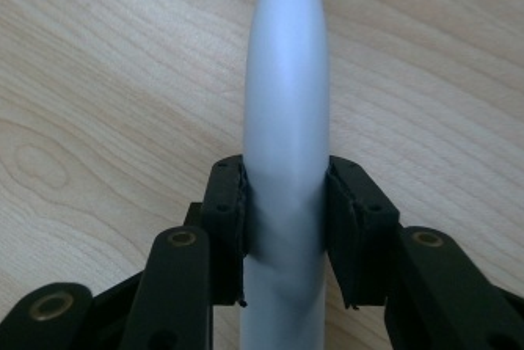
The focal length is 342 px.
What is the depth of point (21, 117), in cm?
13.3
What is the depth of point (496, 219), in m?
0.117
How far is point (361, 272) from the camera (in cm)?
7.5
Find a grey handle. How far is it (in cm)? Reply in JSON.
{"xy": [286, 91], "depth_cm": 8.7}
